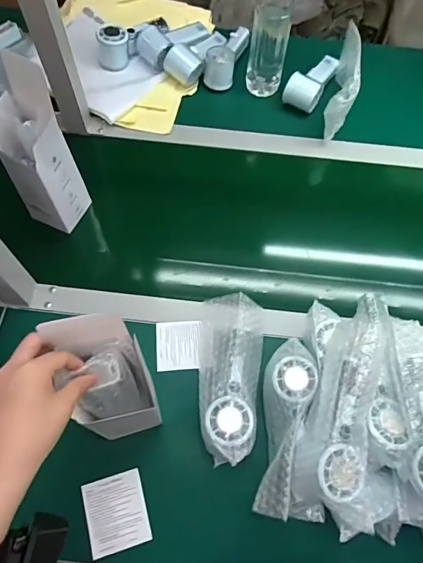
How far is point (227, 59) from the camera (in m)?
0.784
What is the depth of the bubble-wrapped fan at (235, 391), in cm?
52.4
